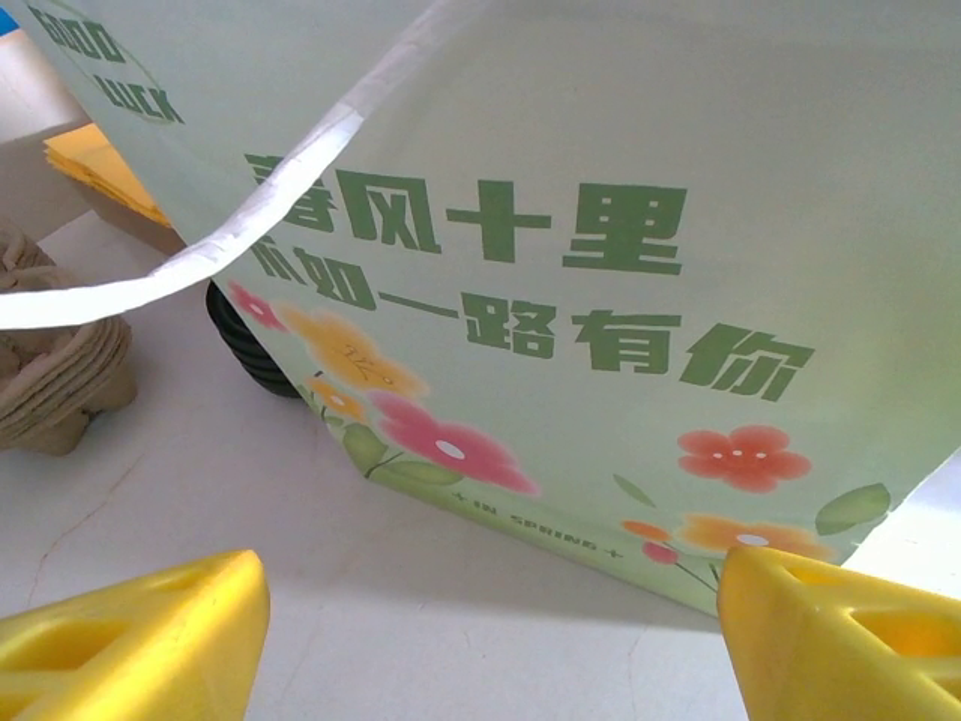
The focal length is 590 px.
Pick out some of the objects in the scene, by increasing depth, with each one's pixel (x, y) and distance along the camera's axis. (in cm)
black plastic container: [250, 353]; 31.9 cm
brown cardboard box: [164, 239]; 42.9 cm

